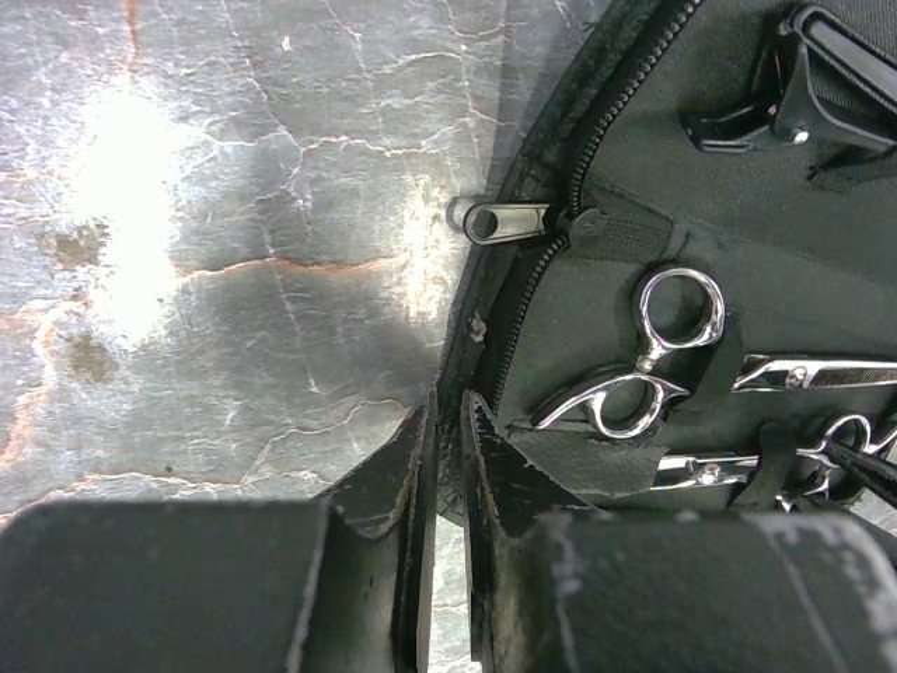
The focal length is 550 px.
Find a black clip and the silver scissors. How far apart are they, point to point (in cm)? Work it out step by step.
Black clip: at (786, 118), depth ≈ 14.0 cm
Silver scissors: at (764, 372), depth ≈ 18.3 cm
Difference across the image ≈ 7.1 cm
Depth difference = 18.3 - 14.0 = 4.3 cm
Straight-line distance = sqrt(difference across the image^2 + depth difference^2) = sqrt(7.1^2 + 4.3^2) = 8.3 cm
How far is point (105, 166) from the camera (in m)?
0.109
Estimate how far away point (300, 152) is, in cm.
12.1
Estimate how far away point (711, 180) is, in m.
0.152
